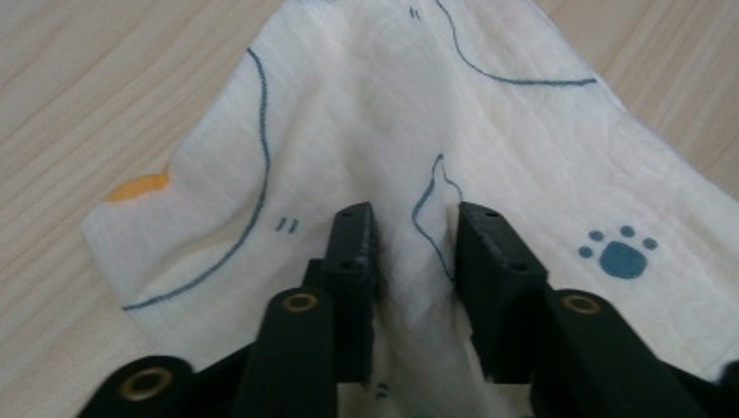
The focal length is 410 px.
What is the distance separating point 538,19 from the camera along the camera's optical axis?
12.5cm

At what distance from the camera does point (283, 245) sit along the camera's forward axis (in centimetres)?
9.8

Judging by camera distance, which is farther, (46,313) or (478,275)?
(46,313)

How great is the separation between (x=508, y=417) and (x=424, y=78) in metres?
0.081

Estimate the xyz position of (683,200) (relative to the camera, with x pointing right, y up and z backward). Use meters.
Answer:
(0.077, 0.002, -0.097)

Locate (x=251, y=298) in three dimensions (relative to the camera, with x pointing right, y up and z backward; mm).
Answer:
(-27, -21, -94)

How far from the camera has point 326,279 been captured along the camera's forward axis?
0.073m

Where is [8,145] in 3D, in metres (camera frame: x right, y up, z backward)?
(-0.115, 0.020, -0.132)

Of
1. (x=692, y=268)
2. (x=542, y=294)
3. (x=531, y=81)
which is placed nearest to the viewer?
(x=542, y=294)

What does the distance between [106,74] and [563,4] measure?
16.1cm

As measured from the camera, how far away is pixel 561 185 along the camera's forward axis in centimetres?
10.2

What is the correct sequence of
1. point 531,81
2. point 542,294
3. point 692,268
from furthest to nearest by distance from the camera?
1. point 531,81
2. point 692,268
3. point 542,294

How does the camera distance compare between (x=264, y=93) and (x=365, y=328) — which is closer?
(x=365, y=328)

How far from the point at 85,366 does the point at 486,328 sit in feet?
0.349

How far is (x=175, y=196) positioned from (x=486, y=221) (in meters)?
0.074

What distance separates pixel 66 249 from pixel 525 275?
127 millimetres

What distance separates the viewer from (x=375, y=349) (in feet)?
0.292

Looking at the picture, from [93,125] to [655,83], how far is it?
18.5 centimetres

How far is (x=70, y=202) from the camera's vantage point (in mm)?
126

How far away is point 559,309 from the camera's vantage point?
66 millimetres

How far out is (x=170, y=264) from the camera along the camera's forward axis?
97 mm

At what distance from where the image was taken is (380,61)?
0.110 m

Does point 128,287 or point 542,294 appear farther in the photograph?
point 128,287
